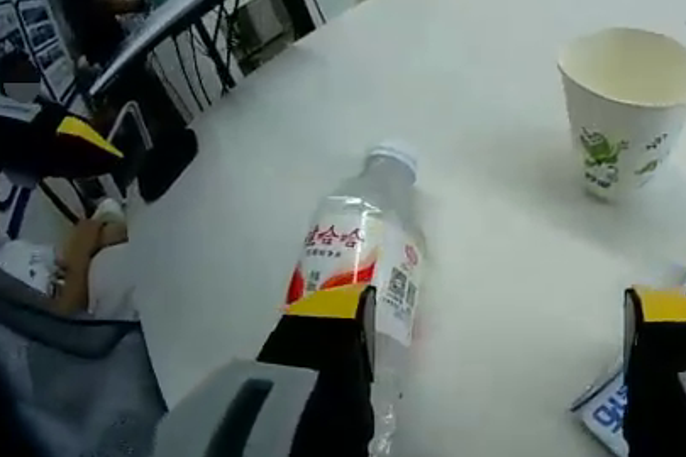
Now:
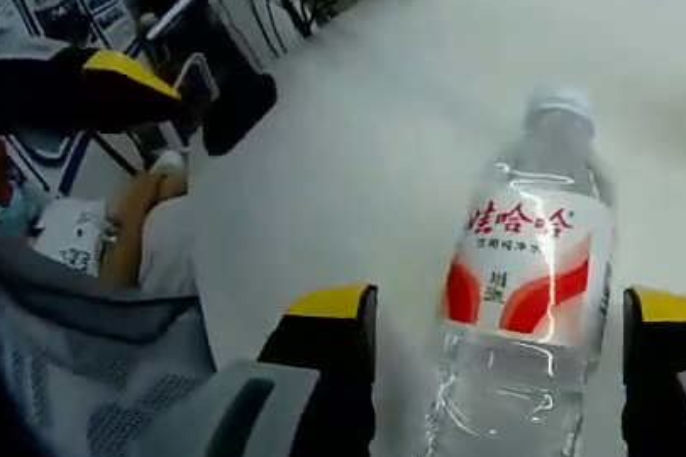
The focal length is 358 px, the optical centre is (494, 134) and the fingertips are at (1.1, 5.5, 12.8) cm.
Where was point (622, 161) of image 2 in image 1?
[451, 195]
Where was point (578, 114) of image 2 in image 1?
[397, 158]
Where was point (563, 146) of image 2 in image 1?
[384, 183]
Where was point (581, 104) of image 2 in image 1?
[402, 150]
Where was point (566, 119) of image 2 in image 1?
[388, 162]
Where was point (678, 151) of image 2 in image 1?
[502, 183]
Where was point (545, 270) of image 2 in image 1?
[342, 270]
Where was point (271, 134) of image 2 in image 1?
[193, 187]
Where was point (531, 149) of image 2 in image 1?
[358, 186]
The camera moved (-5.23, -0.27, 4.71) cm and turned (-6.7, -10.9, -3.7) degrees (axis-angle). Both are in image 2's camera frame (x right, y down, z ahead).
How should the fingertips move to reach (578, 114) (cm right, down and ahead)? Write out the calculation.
Match in image 1: (397, 158)
Lens distortion: small
With the camera's turn undone = (397, 158) rotated by (6.7, 10.9, 3.7) degrees = (467, 112)
Disparity in x = 467 - 578 = -111 px
Pixels from centre = 467 - 494 = -27 px
Depth = (focal length · move right - pixels from centre · move ahead) / disparity = (358 · (-5.23) - (-27) · 4.71) / (-111) = (-1872.34 - (-127.17)) / (-111) = -1745.17 / (-111) = 15.7 cm
Right of the camera = (x - centre x) · depth / focal length = (578 - 494) · 15.7 / 358 = 3.7 cm
Down from the camera = (y - centre y) · depth / focal length = (114 - 134) · 15.7 / 358 = -0.9 cm
Offset = (right, down, depth) - fingertips = (3.7, -0.9, 15.7) - (1.1, 5.5, 12.8) = (2.6, -6.4, 2.9) cm
Would the fingertips close on that exact spot? no
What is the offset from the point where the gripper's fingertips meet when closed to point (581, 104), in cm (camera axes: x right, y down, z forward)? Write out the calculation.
Match in image 1: (402, 150)
Lens distortion: small
With the camera's turn undone = (402, 150) rotated by (6.7, 10.9, 3.7) degrees = (472, 104)
Disparity in x = 472 - 581 = -109 px
Pixels from centre = 472 - 494 = -22 px
Depth = (focal length · move right - pixels from centre · move ahead) / disparity = (358 · (-5.23) - (-22) · 4.71) / (-109) = (-1872.34 - (-103.62)) / (-109) = -1768.72 / (-109) = 16.2 cm
Right of the camera ≈ 4.1 cm
Down from the camera ≈ -1.4 cm
Offset = (right, down, depth) - fingertips = (4.1, -1.4, 16.2) - (1.1, 5.5, 12.8) = (3.0, -6.9, 3.4) cm
Would the fingertips close on that exact spot? no
